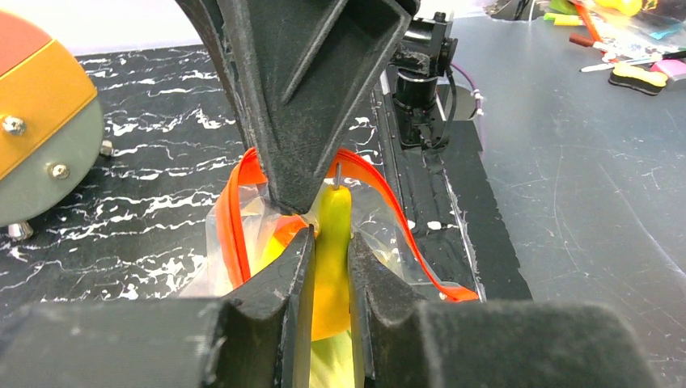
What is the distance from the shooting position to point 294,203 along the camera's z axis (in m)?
0.113

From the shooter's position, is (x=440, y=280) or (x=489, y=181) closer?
(x=440, y=280)

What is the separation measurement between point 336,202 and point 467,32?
67.9cm

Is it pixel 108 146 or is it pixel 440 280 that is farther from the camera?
pixel 108 146

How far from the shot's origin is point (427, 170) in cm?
48.4

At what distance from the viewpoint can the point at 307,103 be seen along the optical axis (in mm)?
116

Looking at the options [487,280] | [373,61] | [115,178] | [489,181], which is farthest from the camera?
[115,178]

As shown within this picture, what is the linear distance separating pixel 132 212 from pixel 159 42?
431mm

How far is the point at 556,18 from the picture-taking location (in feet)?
2.197

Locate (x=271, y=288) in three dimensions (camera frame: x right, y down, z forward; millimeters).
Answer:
(-16, 23, 88)

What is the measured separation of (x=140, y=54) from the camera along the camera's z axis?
694mm

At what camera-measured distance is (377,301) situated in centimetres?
7.8

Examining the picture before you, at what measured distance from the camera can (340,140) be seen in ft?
0.396

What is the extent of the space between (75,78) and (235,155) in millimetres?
216

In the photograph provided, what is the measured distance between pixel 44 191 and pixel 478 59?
69.4cm

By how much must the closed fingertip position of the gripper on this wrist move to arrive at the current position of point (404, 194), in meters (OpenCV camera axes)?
(0.091, -0.023, 0.312)

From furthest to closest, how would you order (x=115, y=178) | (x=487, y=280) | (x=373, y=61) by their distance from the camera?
(x=115, y=178) → (x=487, y=280) → (x=373, y=61)

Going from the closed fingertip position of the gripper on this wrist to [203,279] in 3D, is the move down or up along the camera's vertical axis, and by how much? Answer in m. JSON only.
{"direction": "down", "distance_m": 0.077}

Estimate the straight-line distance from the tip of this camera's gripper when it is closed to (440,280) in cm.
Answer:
28.0

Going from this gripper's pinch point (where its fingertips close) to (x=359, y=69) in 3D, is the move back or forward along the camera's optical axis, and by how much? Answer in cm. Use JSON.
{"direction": "back", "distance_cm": 2.4}

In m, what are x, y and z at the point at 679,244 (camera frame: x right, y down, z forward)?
(0.399, 0.055, 0.402)

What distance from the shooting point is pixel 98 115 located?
1.571ft

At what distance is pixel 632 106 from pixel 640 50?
145 mm

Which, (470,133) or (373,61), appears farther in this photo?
(470,133)

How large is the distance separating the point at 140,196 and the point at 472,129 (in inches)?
19.20

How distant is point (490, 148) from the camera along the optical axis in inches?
19.68

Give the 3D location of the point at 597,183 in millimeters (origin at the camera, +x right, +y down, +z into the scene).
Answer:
(344, -19, 456)
